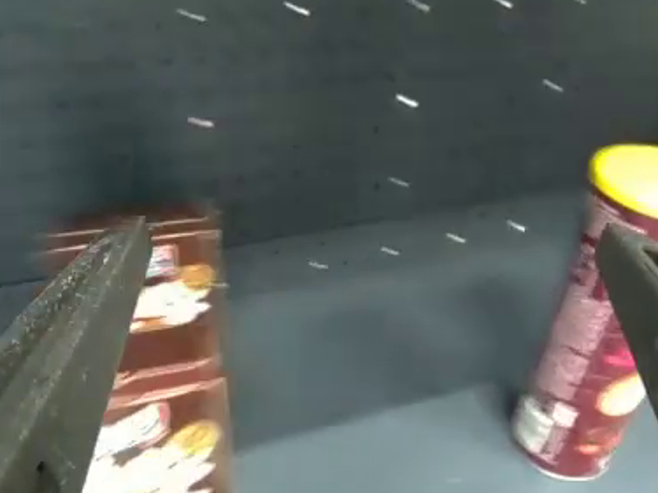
Which has more distance from the camera: point column 102, row 148 or point column 507, row 350? -> point column 507, row 350
Which has more distance from the camera: point column 151, row 367 or point column 188, row 58? -> point column 188, row 58
So how far away from us is point column 300, row 16 in this picture? Answer in metres. -> around 0.414 m
